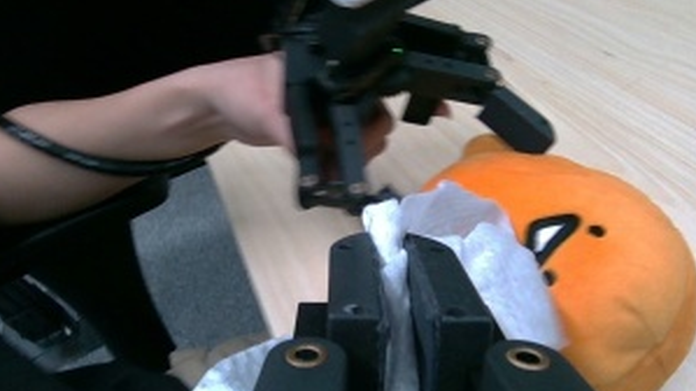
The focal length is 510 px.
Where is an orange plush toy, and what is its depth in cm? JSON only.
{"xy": [606, 243], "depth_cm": 17.9}
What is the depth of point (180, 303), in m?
1.312
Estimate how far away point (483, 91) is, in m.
0.252
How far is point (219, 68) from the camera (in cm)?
30.7
